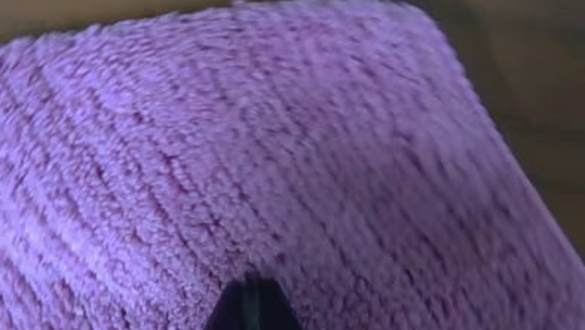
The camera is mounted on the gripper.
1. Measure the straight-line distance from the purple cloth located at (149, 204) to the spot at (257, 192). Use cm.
Roughly 2.3 centimeters.
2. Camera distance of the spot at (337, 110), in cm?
Roughly 9.9 centimeters.
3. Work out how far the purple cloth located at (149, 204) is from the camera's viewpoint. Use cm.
Roughly 9.9 centimeters.
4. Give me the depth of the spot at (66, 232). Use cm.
Roughly 9.9 centimeters.
